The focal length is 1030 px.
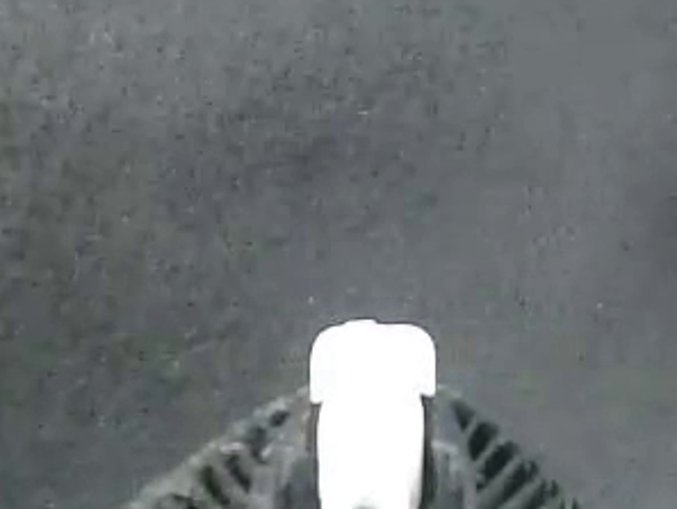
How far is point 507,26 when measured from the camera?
0.223 metres

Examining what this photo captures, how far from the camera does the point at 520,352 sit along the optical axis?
0.222 m

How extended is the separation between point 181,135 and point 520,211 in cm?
7.5

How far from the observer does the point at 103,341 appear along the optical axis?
22.8cm

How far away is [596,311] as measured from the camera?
221 mm

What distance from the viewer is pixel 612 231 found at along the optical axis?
8.69 inches

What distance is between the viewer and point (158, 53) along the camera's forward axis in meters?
0.229

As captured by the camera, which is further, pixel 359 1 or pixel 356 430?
pixel 359 1

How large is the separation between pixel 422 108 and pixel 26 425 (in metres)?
0.109

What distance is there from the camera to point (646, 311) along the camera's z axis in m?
0.220

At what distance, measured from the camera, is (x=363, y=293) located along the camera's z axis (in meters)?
0.224

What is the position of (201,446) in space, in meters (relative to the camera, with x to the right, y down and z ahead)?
(-0.029, 0.041, 0.226)

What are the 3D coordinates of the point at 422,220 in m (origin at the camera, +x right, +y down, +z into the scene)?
(0.018, -0.007, 0.224)

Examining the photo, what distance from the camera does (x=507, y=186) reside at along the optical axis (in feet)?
0.730

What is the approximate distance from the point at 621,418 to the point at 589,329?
21mm

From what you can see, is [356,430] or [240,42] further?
[240,42]

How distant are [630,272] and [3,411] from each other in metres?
0.139

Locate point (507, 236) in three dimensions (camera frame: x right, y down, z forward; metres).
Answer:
(0.037, -0.004, 0.222)

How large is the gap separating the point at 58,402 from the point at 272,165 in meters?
0.069

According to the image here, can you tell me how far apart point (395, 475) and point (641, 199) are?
124mm
